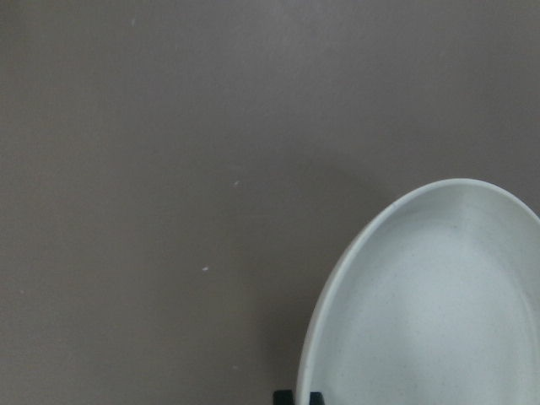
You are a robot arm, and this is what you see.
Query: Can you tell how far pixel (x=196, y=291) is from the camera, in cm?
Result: The camera is 20.5 cm from pixel (x=196, y=291).
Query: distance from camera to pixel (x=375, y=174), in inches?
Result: Roughly 9.9 in from the viewpoint.
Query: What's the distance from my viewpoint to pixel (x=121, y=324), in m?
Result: 0.191 m from the camera.
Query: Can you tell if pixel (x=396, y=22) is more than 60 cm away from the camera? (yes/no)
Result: No
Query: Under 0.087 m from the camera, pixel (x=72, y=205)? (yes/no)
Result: No
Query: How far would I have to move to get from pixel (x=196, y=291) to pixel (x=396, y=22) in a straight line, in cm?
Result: 21.8 cm
